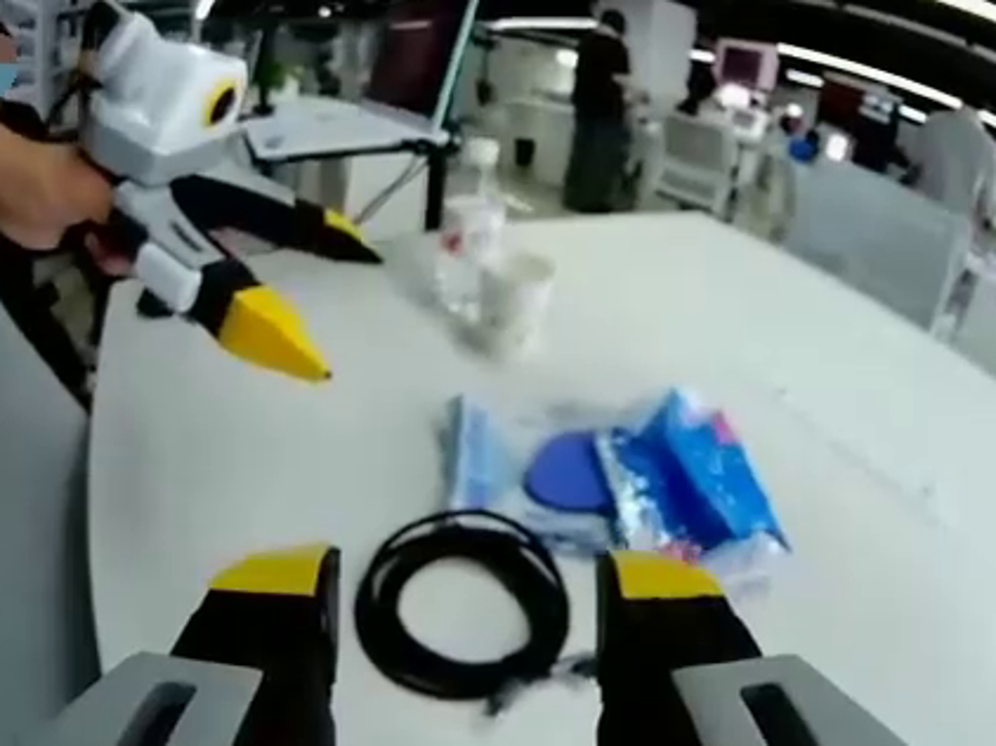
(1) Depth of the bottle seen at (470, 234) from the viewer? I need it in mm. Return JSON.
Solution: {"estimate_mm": 475}
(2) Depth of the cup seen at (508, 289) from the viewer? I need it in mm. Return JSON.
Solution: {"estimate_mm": 413}
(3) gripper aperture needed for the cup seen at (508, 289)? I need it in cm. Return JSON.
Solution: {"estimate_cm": 5.7}
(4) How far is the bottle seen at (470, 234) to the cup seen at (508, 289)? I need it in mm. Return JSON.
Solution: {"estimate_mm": 89}
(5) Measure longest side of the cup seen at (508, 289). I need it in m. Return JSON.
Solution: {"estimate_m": 0.099}
